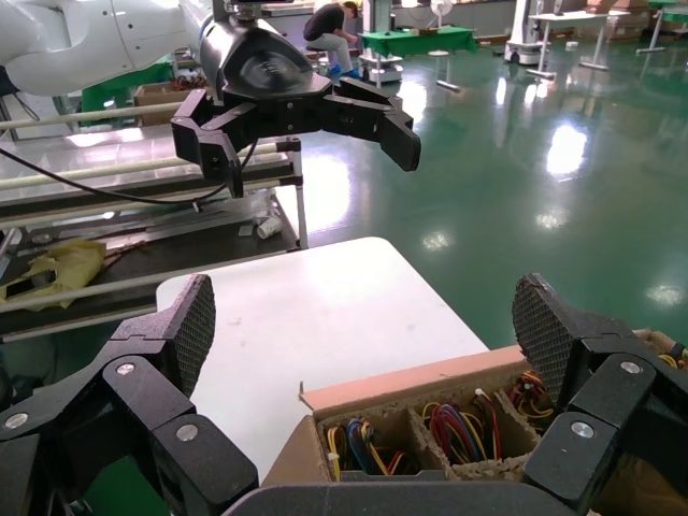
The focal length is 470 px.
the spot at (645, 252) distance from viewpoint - 261 cm
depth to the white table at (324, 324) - 96 cm
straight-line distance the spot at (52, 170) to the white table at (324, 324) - 113 cm
